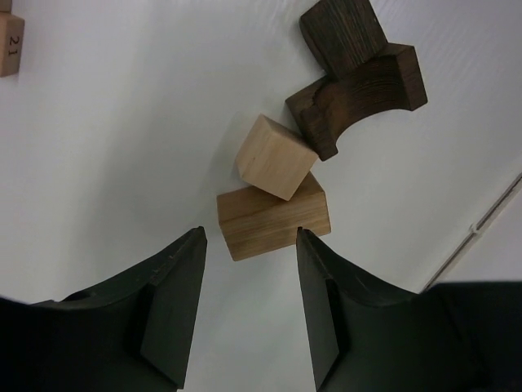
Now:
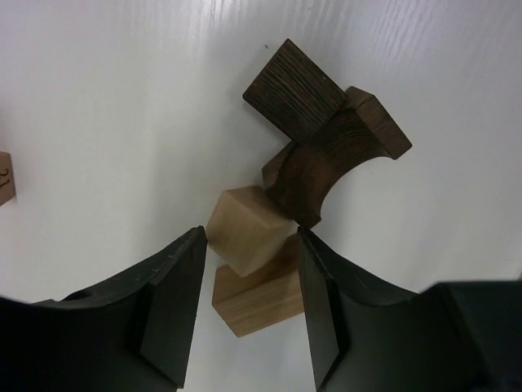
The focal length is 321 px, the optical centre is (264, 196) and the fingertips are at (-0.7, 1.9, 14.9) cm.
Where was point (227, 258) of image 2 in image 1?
[252, 179]
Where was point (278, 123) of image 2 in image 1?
[324, 52]
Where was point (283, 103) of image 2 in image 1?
[334, 33]
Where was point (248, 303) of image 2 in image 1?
[252, 226]
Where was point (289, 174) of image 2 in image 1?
[320, 104]
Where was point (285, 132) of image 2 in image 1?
[326, 63]
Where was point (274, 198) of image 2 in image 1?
[305, 122]
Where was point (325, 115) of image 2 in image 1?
[366, 56]
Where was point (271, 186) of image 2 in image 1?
[305, 109]
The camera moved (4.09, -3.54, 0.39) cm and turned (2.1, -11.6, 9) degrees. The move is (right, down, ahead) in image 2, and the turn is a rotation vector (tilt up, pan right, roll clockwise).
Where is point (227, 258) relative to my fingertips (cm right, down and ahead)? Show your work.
Same point in image 1: (252, 179)
Lens distortion: small
Corrected for the turn = (252, 179) rotated by (-2.1, 11.6, -9) degrees = (316, 188)
Disparity in x = 316 - 227 = 89 px
Pixels from centre = 316 - 264 = 52 px
Depth = (focal length · move right - pixels from centre · move ahead) / disparity = (321 · 4.09 - 52 · 0.39) / 89 = (1312.89 - 20.28) / 89 = 1292.61 / 89 = 14.5 cm
Right of the camera = (x - centre x) · depth / focal length = (227 - 264) · 14.5 / 321 = -1.7 cm
Down from the camera = (y - centre y) · depth / focal length = (258 - 196) · 14.5 / 321 = 2.8 cm
Offset = (right, down, depth) - fingertips = (-1.7, 2.8, 14.5) - (-0.7, 1.9, 14.9) = (-1.0, 0.9, -0.4) cm
If I closed now, would that point be between the fingertips? yes
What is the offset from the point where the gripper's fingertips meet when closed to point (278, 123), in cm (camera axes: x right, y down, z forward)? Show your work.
Same point in image 1: (324, 52)
Lens distortion: small
Corrected for the turn = (324, 52) rotated by (-2.1, 11.6, -9) degrees = (369, 46)
Disparity in x = 369 - 278 = 91 px
Pixels from centre = 369 - 264 = 105 px
Depth = (focal length · move right - pixels from centre · move ahead) / disparity = (321 · 4.09 - 105 · 0.39) / 91 = (1312.89 - 40.95) / 91 = 1271.94 / 91 = 14.0 cm
Right of the camera = (x - centre x) · depth / focal length = (278 - 264) · 14.0 / 321 = 0.6 cm
Down from the camera = (y - centre y) · depth / focal length = (123 - 196) · 14.0 / 321 = -3.2 cm
Offset = (right, down, depth) - fingertips = (0.6, -3.2, 14.0) - (-0.7, 1.9, 14.9) = (1.3, -5.1, -0.9) cm
If I closed now, would that point be between the fingertips? no
